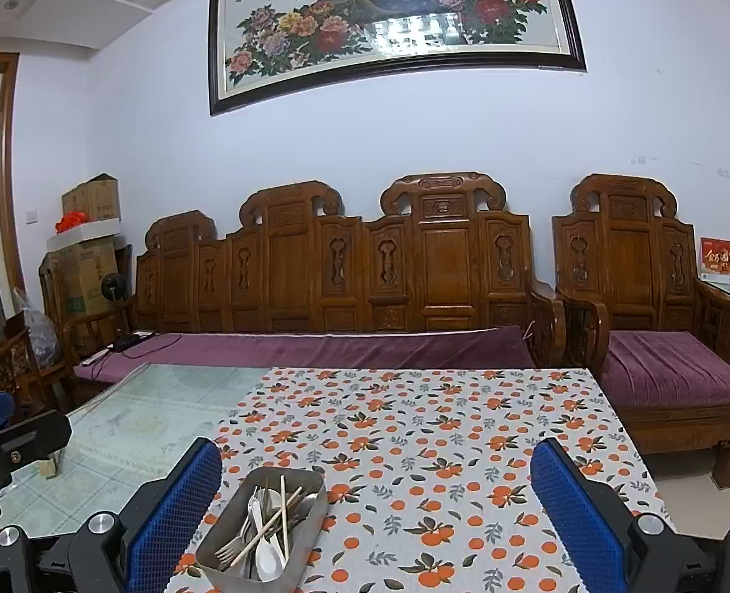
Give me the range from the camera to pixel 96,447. 26.7 inches
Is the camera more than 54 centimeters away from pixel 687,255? Yes
